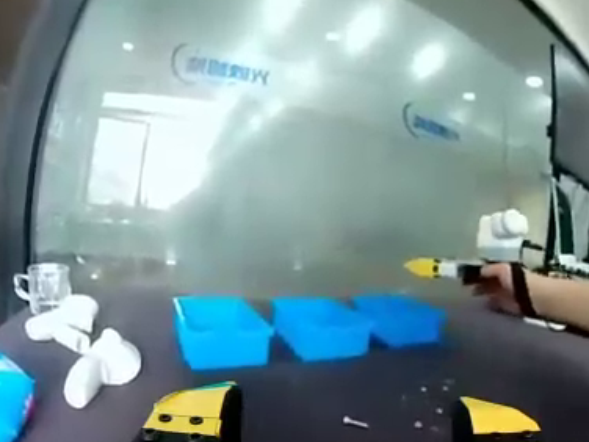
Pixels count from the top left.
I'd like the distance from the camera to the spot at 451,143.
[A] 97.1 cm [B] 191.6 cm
A
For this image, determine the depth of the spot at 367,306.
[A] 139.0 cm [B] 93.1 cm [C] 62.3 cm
C
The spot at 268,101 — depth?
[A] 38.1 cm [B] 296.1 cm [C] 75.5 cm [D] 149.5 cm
C
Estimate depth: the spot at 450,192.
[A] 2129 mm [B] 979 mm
B
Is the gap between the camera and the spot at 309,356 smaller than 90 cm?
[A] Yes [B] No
A
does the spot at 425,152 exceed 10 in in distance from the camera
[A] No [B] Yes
B
